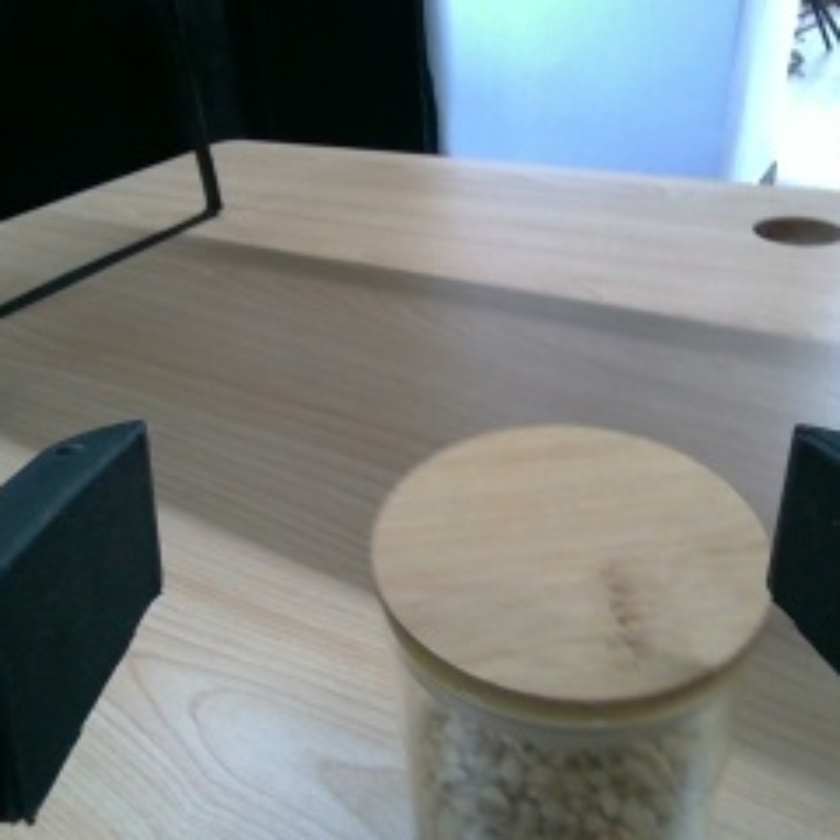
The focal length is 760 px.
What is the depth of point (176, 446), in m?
0.315
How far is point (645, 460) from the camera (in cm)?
14.8
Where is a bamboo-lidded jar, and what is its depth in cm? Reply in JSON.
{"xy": [572, 551], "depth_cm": 12.9}
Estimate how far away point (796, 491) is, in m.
0.093
